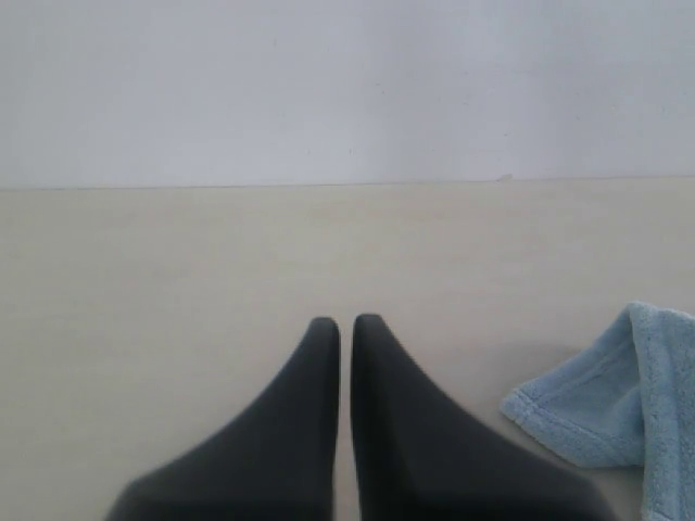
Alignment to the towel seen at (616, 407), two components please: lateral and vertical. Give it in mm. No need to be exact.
184 mm to the right, 168 mm down
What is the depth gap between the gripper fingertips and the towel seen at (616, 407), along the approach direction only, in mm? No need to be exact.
~205 mm
